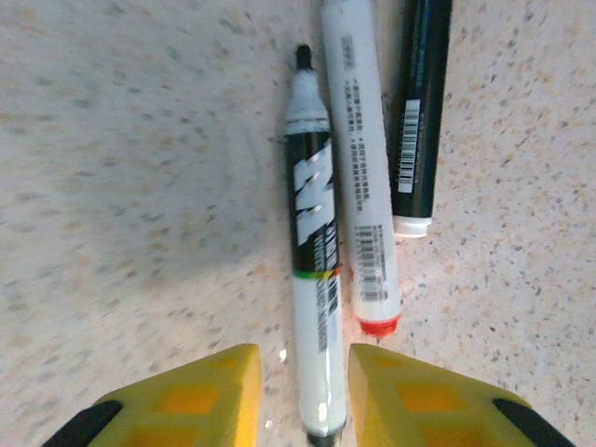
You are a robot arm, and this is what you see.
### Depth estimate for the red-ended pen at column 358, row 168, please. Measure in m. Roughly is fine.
Roughly 0.11 m from the viewpoint.

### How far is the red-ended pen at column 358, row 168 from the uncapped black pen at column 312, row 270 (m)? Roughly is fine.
Estimated: 0.03 m.

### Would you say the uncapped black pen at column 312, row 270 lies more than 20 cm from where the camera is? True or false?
False

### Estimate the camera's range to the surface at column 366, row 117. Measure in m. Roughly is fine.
It's about 0.11 m away.

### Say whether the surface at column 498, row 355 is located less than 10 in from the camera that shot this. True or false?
True

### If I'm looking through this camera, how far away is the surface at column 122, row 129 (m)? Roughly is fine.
0.10 m.

